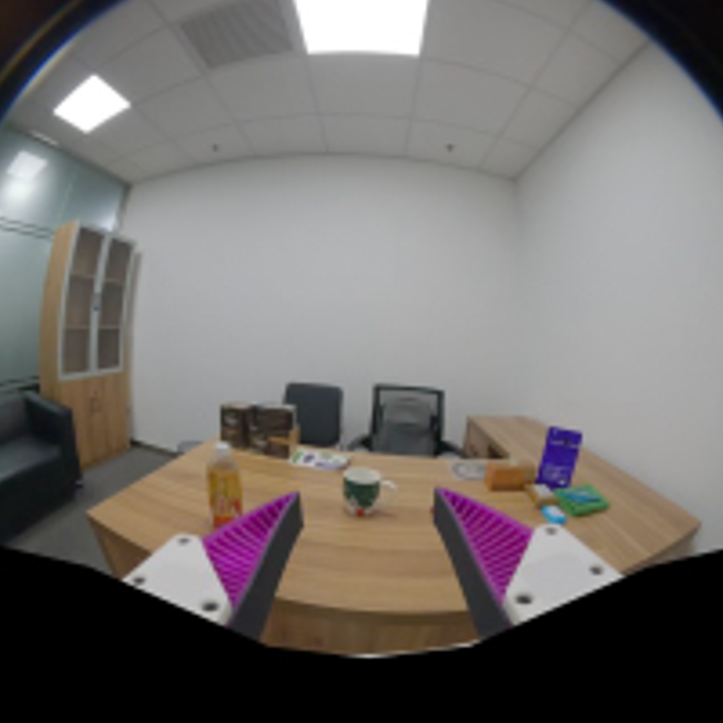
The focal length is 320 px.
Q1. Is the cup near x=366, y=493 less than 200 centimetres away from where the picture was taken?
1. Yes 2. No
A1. 1

